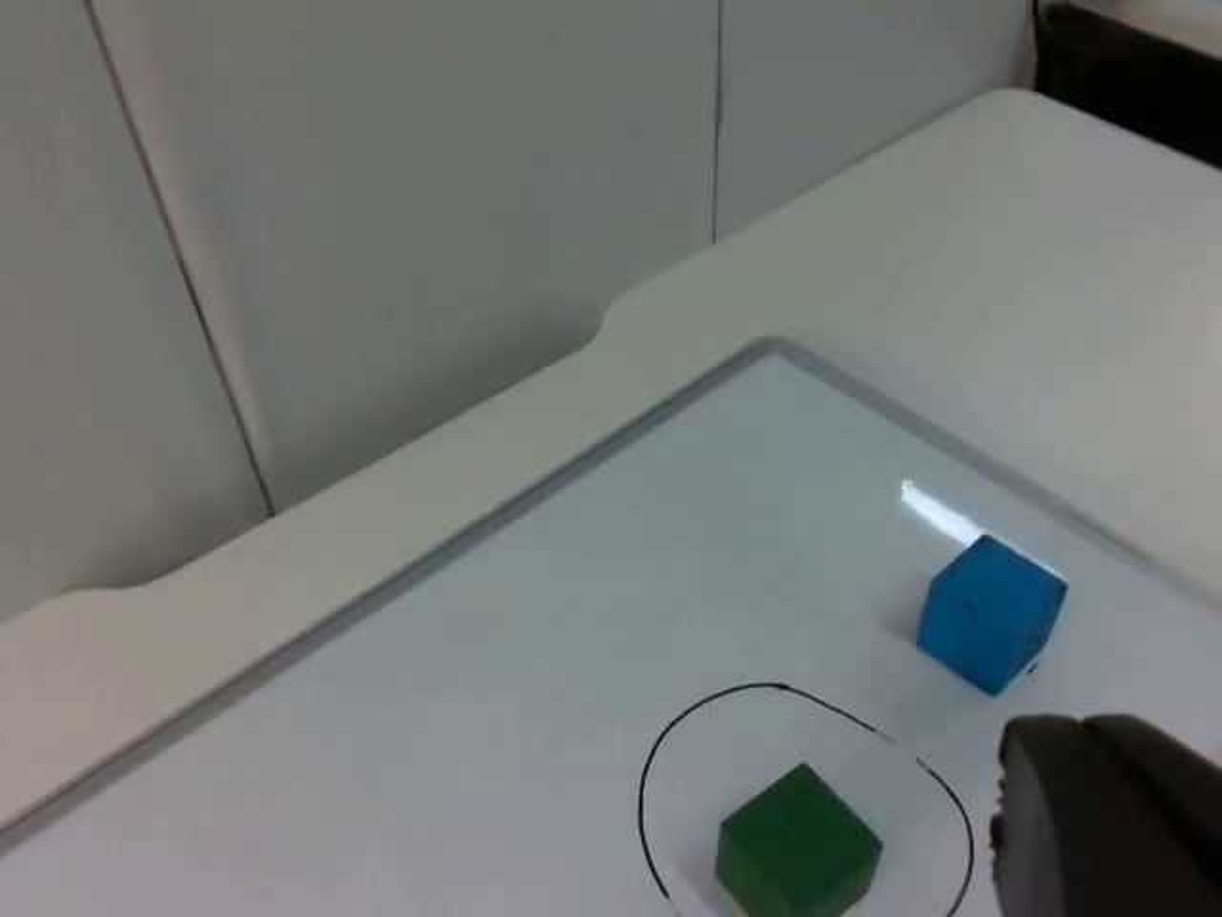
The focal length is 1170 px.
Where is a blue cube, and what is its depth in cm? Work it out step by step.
Pixel: (990, 612)
Endpoints: (950, 669), (1024, 559)
Size in the image = sqrt((1024 - 950)^2 + (669 - 559)^2) = 133 px
Actual size ≈ 6.7 cm
Depth = focal length * actual size / size in the image = 1170 * 6.7 / 133 = 58.9 cm
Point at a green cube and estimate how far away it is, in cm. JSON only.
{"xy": [799, 841], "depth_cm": 49.1}
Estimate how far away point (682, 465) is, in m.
0.726
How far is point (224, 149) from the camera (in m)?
0.585
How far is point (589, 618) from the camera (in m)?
0.642
